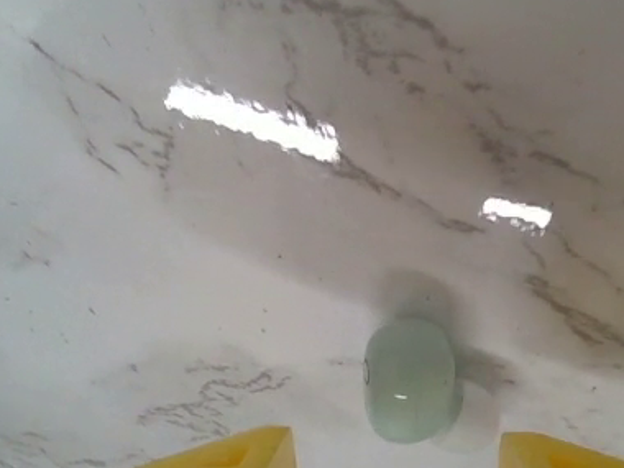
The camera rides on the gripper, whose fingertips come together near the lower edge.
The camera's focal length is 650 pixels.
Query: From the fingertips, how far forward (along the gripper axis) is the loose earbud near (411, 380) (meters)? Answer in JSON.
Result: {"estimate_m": 0.012}
